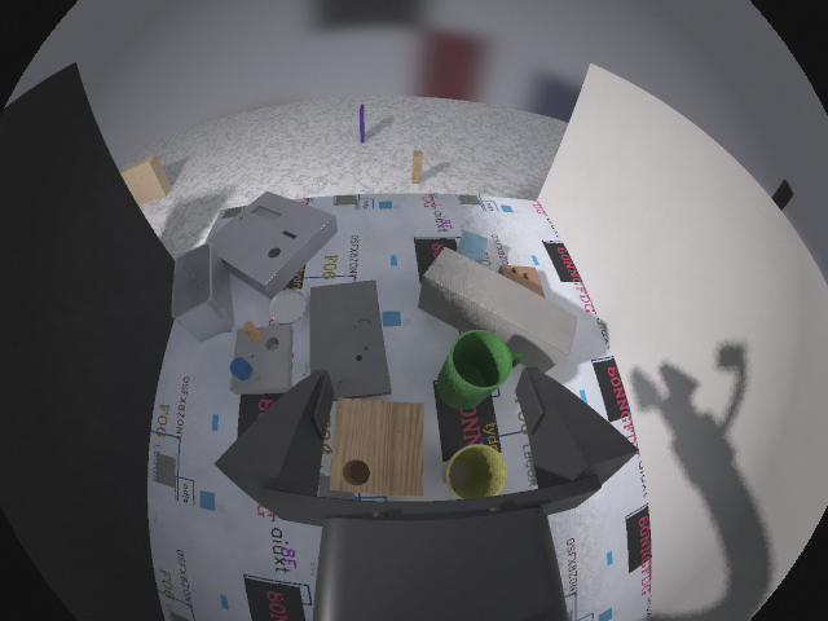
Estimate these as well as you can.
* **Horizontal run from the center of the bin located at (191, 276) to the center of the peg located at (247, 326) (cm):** 15 centimeters
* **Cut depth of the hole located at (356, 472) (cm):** 6 centimeters
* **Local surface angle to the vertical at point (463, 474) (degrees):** 90 degrees
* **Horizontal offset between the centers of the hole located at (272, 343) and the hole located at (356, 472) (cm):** 23 centimeters
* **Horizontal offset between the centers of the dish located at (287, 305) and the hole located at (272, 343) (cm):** 7 centimeters
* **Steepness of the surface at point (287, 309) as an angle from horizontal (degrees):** 0 degrees
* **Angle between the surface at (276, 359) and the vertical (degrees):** 90 degrees
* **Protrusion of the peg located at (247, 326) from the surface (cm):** 3 centimeters
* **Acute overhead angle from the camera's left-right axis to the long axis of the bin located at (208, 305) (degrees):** 63 degrees
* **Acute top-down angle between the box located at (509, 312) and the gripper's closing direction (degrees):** 31 degrees
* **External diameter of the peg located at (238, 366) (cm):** 3 centimeters
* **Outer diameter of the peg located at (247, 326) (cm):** 2 centimeters
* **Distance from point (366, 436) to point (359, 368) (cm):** 11 centimeters
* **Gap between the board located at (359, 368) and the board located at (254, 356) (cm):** 3 centimeters
